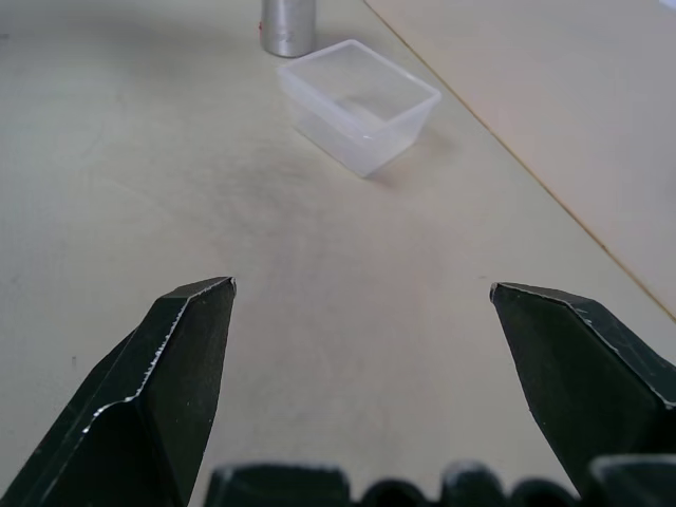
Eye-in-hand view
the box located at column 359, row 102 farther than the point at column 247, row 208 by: 7.2 cm
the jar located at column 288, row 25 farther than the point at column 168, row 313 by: 28.7 cm
